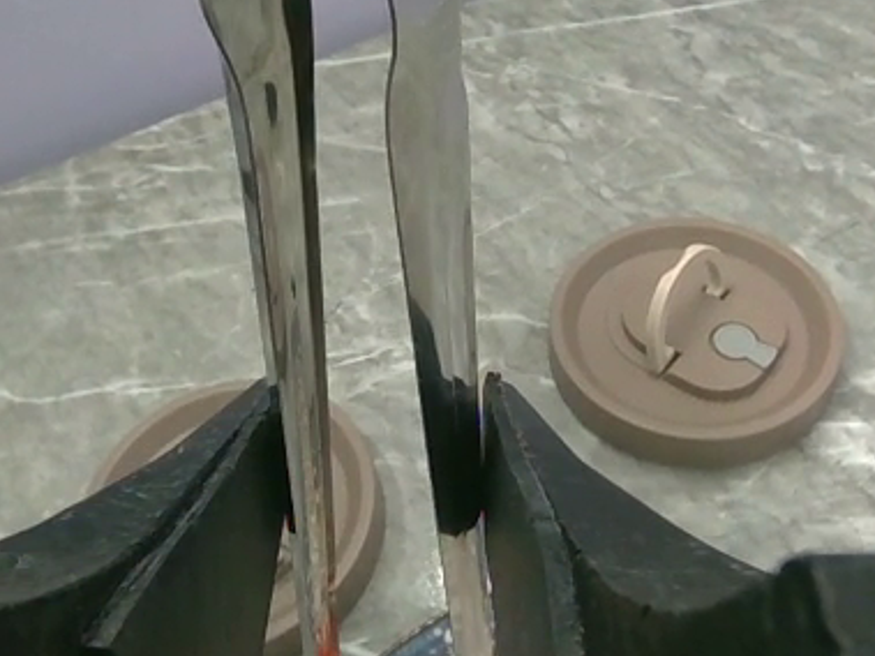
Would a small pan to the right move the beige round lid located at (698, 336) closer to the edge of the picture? no
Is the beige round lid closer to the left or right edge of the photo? right
